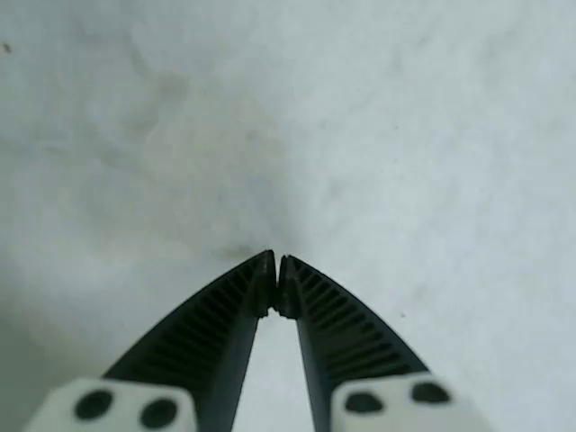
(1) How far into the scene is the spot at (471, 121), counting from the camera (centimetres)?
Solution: ~11.8 cm
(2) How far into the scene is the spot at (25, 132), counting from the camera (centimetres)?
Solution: ~10.8 cm
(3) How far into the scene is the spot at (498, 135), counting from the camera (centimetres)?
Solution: ~12.0 cm
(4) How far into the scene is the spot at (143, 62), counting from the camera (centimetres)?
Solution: ~10.5 cm
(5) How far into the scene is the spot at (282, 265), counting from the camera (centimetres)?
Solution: ~12.1 cm
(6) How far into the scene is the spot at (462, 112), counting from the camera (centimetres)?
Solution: ~11.7 cm
